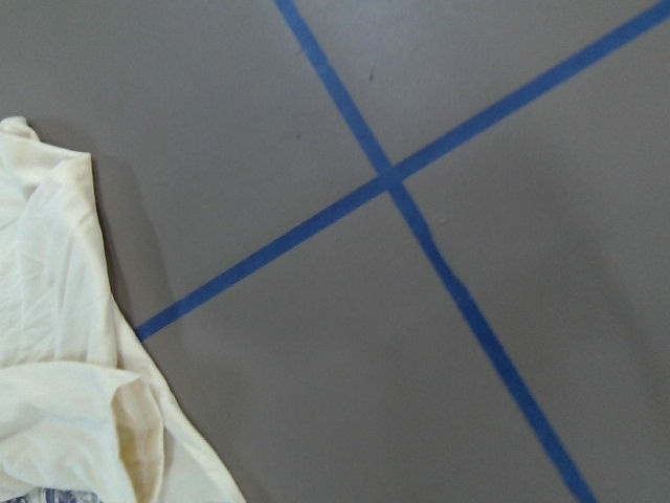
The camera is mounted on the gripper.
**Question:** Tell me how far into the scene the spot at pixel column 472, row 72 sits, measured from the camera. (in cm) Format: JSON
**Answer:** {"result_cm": 26.8}

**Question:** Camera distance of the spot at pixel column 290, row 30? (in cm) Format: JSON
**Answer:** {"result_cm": 29.5}

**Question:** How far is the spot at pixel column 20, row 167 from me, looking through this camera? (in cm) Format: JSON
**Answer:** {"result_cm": 32.1}

